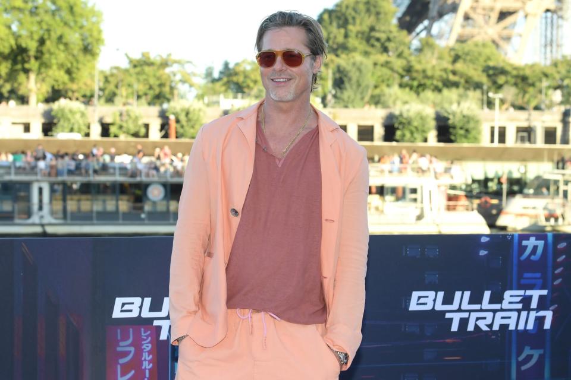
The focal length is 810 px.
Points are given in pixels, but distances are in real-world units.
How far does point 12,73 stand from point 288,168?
60.3m

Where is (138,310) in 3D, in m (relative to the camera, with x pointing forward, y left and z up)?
(4.54, 0.82, -0.67)

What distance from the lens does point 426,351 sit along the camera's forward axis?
488 centimetres

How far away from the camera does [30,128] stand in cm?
5256

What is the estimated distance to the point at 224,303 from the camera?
2.84 metres

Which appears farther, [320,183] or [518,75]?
[518,75]

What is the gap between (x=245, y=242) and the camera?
2877mm

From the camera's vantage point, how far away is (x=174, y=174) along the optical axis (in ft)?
99.5

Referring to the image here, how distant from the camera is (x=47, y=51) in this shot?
190 feet

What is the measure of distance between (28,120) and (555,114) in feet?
115

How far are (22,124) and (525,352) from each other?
51085 mm

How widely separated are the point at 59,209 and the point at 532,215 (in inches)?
766

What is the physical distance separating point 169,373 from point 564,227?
31.1 metres

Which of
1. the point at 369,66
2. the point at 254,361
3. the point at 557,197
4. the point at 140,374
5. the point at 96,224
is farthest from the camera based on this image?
the point at 369,66

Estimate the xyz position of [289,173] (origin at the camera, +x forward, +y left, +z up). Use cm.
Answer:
(290, -2, 6)

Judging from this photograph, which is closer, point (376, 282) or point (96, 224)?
point (376, 282)

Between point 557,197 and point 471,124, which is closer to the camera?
point 557,197

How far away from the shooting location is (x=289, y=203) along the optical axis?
9.45 ft

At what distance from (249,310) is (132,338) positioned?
1.85 m

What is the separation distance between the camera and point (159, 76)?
71.1m

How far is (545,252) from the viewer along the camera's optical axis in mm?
4969

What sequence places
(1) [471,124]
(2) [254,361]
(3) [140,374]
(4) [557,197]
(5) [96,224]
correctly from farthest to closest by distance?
1. (1) [471,124]
2. (4) [557,197]
3. (5) [96,224]
4. (3) [140,374]
5. (2) [254,361]

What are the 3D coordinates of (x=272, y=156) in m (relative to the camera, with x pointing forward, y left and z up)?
(2.94, 0.05, 0.12)
